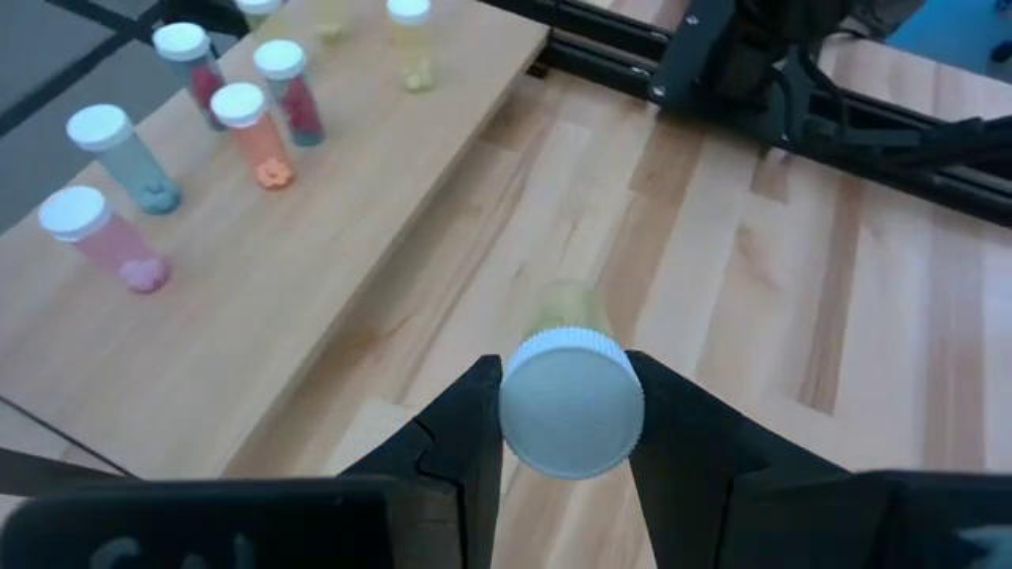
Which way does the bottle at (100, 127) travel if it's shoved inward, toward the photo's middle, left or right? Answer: Right.
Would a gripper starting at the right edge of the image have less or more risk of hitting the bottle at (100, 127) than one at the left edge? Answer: Less.
